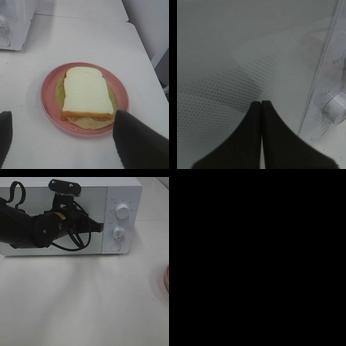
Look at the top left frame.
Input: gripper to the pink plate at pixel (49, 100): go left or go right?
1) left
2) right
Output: 1
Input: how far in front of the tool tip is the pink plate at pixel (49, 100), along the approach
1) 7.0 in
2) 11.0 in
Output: 2
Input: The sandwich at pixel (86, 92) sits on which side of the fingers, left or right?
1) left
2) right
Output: 2
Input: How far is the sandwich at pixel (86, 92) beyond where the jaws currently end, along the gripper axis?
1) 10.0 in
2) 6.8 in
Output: 1
